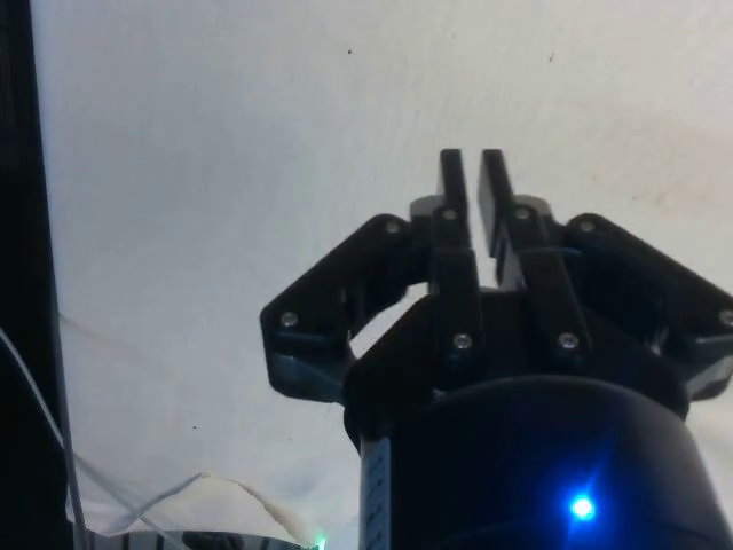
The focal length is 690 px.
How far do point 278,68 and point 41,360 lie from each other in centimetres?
34.9

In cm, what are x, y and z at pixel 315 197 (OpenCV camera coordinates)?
(-3.6, -6.1, 47.3)

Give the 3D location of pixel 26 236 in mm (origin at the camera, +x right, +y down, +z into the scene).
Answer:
(-244, -36, 502)

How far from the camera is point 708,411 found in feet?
1.99

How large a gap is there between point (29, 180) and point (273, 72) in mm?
186

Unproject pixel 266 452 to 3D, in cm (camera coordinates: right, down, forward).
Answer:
(-9.9, 16.0, 67.7)

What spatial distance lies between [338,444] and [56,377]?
25.8cm

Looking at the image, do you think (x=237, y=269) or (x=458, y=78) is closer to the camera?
(x=458, y=78)

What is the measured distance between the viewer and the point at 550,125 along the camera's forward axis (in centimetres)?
42.8

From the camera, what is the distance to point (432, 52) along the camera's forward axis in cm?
40.1

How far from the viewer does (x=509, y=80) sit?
41.0cm

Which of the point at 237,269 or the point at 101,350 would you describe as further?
the point at 101,350

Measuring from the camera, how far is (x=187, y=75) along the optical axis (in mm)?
418

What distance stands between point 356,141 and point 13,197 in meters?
0.24

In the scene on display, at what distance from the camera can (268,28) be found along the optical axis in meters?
0.40

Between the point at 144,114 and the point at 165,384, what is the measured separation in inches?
10.50

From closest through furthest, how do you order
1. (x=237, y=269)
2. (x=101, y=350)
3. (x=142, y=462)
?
1. (x=237, y=269)
2. (x=101, y=350)
3. (x=142, y=462)

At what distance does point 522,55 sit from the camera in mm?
399

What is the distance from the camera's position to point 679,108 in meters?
0.42

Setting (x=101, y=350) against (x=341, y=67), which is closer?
(x=341, y=67)

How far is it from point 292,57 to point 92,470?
50.3 centimetres

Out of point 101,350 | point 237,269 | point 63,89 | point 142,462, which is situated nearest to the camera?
point 63,89

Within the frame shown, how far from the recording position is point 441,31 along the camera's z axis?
0.39m
